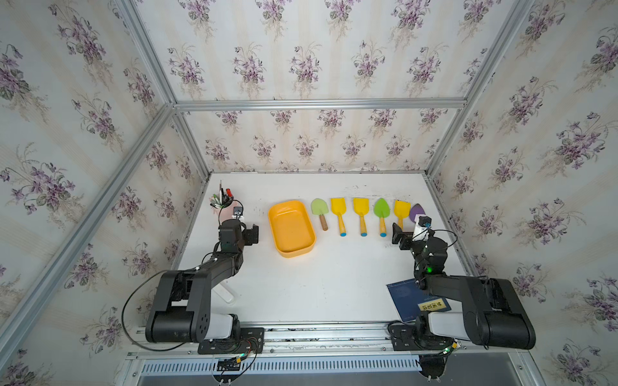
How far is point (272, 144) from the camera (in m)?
1.141
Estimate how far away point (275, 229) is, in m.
1.017
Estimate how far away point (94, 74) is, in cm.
63.2
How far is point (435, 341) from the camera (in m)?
0.686
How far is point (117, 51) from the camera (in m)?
0.708
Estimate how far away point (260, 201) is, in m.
1.116
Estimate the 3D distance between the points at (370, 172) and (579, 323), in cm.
88.8
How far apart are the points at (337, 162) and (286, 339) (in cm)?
82.6
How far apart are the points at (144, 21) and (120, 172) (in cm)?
49.7
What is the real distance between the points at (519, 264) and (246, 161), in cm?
118.4
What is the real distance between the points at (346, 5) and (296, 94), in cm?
33.4
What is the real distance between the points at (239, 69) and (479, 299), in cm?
99.7
